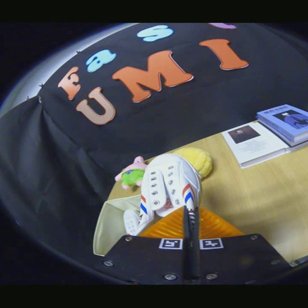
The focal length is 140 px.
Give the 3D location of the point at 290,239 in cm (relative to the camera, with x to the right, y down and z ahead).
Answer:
(25.5, 20.3, 12.1)

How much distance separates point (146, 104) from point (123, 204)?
0.604 meters

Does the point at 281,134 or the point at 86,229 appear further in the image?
the point at 86,229

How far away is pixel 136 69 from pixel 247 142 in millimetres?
680

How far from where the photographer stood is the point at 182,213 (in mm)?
118

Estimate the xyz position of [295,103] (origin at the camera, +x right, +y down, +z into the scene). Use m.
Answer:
(0.820, -0.392, 0.467)

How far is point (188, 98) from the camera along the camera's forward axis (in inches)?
26.42

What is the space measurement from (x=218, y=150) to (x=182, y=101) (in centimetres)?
36.8

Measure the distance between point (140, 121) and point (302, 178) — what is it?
82.1cm

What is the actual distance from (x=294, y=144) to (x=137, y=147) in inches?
33.97

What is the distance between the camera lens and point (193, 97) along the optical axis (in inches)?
26.04

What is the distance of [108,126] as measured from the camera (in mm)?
886

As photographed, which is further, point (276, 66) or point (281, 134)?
point (276, 66)

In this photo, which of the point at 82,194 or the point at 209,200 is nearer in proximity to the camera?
the point at 209,200

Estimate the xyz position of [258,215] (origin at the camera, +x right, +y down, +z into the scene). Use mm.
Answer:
(227, 164, 224)

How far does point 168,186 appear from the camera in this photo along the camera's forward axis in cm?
15.9

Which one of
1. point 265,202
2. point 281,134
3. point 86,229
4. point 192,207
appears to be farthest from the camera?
point 86,229

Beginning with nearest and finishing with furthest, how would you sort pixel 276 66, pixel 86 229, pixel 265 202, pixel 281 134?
pixel 265 202, pixel 281 134, pixel 276 66, pixel 86 229

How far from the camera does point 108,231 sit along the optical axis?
1.101 ft

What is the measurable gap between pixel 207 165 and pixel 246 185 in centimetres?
14.1

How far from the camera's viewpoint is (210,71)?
54.5 centimetres

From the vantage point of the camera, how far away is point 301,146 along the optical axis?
0.255 metres

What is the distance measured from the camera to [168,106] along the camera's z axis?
0.726 meters
